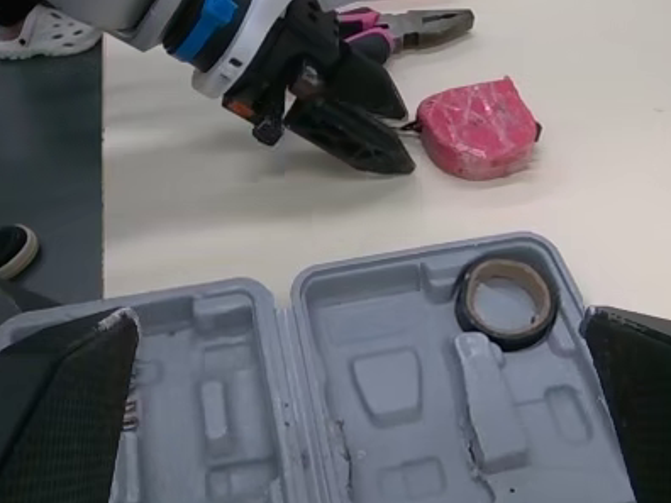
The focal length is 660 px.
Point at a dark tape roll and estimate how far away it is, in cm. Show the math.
Position in the image: (490, 268)
Endpoints: (460, 280), (551, 325)
Size in the image = √((551 − 460)² + (325 − 280)²) = 102 px
Physical size ≈ 4.3 cm
Depth = focal length × physical size ÷ size in the image = 660 × 4.3 ÷ 102 = 27.8 cm
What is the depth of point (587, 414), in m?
0.258
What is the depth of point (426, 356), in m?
0.278
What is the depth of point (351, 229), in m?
0.330
